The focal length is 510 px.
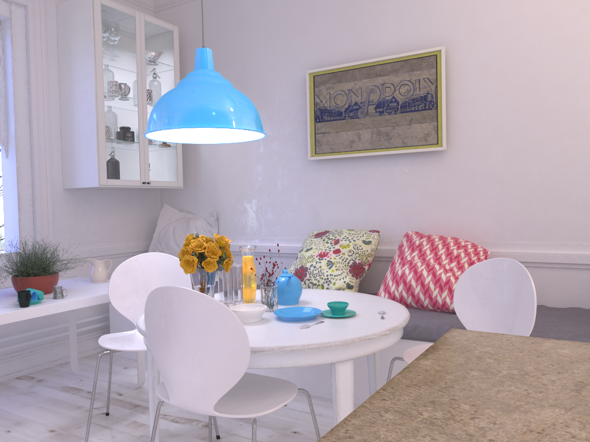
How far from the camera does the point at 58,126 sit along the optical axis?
3.66m

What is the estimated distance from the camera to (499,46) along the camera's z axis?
300cm

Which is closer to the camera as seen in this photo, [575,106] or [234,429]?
[234,429]

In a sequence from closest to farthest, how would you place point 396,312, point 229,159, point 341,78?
point 396,312, point 341,78, point 229,159

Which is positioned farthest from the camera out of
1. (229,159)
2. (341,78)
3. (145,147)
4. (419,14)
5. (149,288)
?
(229,159)

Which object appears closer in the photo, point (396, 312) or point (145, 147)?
point (396, 312)

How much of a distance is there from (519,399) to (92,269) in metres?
3.01

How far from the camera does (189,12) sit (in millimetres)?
4240

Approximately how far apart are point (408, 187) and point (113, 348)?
6.62 ft

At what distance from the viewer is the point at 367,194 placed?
347cm

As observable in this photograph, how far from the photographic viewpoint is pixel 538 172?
2918 mm

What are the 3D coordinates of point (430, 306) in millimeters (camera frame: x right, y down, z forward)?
(735, 464, 2769)

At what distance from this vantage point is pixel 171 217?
428 centimetres

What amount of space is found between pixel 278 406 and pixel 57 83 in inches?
120

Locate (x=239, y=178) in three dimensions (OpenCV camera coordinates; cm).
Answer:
(-44, -33, 404)

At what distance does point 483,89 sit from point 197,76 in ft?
5.75

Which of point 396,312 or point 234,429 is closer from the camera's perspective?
point 396,312

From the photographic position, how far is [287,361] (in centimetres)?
167

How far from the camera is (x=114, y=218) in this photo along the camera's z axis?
408 cm

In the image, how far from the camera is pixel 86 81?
138 inches

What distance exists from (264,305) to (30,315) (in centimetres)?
120

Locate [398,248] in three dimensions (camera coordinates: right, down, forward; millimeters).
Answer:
(636, 167, 3125)

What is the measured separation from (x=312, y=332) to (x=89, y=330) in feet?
8.75
